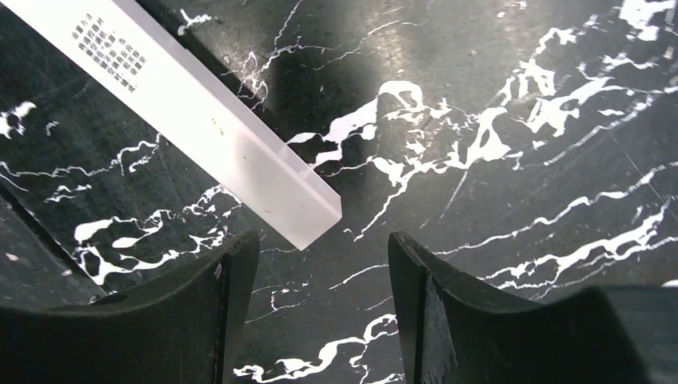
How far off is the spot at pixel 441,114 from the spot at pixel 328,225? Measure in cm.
That's roughly 7.7cm.
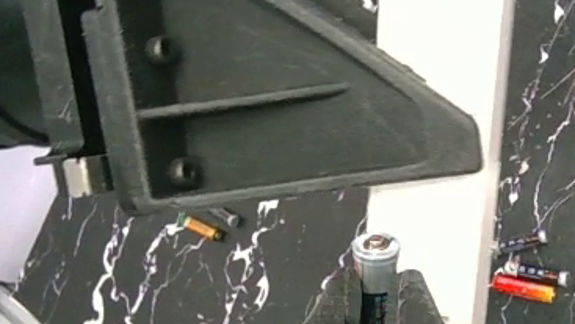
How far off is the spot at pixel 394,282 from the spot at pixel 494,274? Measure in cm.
That's roughly 34.2cm.
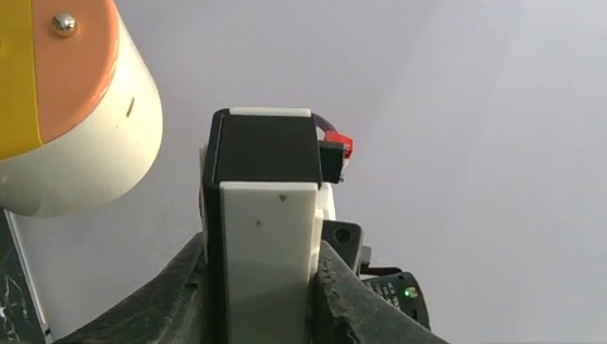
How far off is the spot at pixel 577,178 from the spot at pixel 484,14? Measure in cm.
That's roughly 27.2cm.
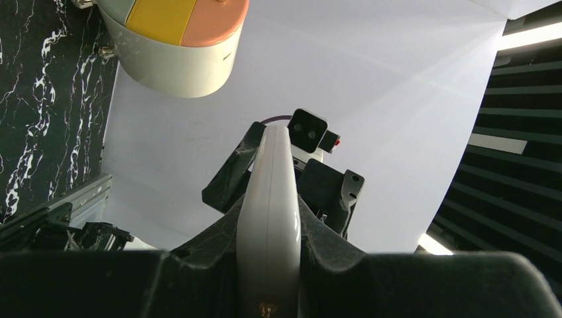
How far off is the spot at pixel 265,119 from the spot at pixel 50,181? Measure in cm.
That's roughly 48.5cm.
